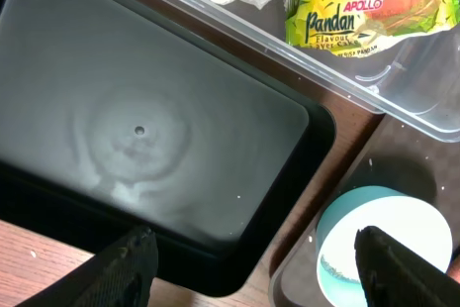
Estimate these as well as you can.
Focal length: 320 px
1. If you push the yellow-green wrapper at [371, 14] sideways from its left side, as seen from the camera, does it move toward the gripper or away from the gripper?
away from the gripper
2. With 12 o'clock as straight ahead, which is closer to the direction of the yellow-green wrapper at [371, 14] for a viewer at the camera looking where it looks: 3 o'clock or 9 o'clock?
3 o'clock
